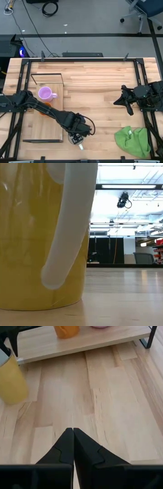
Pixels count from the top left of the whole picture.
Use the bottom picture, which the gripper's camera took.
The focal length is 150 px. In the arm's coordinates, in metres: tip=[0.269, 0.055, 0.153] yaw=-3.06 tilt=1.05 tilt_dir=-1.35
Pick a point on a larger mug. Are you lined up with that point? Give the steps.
Larger mug: at (1, 376)
Where the gripper would land, going straight down: (91, 483)
Offset right in the image ≈ -0.159 m
Offset up in the image ≈ 0.198 m
Image right, in the arm's axes = (cos(yaw), sin(yaw)) = (cos(-3.06), sin(-3.06)) = (-0.997, -0.082)
Image up, in the arm's axes = (-sin(yaw), cos(yaw)) = (0.082, -0.997)
Move = offset right × image right + offset up × image up = -0.159 × (-0.997, -0.082) + 0.198 × (0.082, -0.997) = (0.175, -0.184) m
New position = tip + move = (0.269, 0.055) + (0.175, -0.184) = (0.444, -0.129) m
Distance to move = √(0.175² + (-0.184)²) = 0.254 m
Lined up (within 0.02 m)? 0.254 ≥ 0.02, so no
